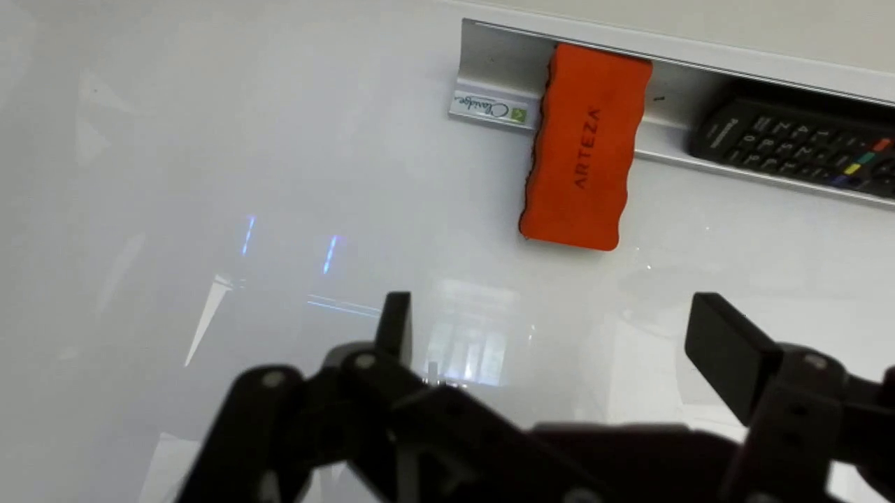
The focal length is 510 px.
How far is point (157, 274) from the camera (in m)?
0.33
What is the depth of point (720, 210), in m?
0.34
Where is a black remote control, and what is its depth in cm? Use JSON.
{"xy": [809, 137], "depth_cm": 29.6}
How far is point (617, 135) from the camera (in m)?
0.29
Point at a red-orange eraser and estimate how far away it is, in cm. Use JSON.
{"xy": [591, 105], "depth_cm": 28.9}
